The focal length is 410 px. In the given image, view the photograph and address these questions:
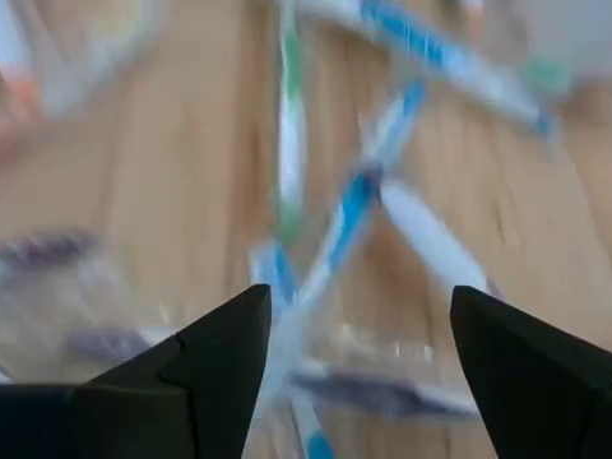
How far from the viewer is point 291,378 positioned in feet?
0.45

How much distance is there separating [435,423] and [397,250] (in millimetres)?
65

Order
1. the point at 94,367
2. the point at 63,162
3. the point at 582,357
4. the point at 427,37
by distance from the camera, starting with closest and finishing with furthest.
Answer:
the point at 582,357, the point at 94,367, the point at 63,162, the point at 427,37

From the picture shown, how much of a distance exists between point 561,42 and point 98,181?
0.25m

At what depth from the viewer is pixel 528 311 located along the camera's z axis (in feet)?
0.54

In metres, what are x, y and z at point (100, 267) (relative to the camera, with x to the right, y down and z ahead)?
(-0.070, 0.013, 0.142)

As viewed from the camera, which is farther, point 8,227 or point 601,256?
point 601,256

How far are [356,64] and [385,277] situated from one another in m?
0.12

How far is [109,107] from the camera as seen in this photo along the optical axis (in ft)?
0.56

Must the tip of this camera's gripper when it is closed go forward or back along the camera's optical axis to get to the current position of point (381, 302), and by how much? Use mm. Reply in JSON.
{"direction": "forward", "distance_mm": 46}

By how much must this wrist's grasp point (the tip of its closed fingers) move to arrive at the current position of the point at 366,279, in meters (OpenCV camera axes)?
(0.008, 0.000, 0.049)

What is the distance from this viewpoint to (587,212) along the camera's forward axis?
0.638ft

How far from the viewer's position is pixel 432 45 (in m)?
0.21

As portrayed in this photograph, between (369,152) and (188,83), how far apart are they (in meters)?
0.09

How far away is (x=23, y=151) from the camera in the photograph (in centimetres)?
15.6

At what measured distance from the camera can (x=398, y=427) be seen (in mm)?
136

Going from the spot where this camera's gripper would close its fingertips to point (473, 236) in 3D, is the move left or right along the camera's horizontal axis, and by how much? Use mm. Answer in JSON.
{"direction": "right", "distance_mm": 58}

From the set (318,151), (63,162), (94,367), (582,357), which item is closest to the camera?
(582,357)

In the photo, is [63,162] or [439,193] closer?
[63,162]

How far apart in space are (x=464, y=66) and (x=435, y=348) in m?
0.14

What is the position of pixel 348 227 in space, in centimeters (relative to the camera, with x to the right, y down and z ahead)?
(1.7, -0.1, 16.7)

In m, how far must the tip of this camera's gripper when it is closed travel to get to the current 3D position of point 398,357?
0.05

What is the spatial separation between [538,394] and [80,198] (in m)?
0.15

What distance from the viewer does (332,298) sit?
15.2cm

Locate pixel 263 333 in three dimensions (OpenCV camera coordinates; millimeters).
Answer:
(-10, 24, 97)

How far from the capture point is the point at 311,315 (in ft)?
0.48
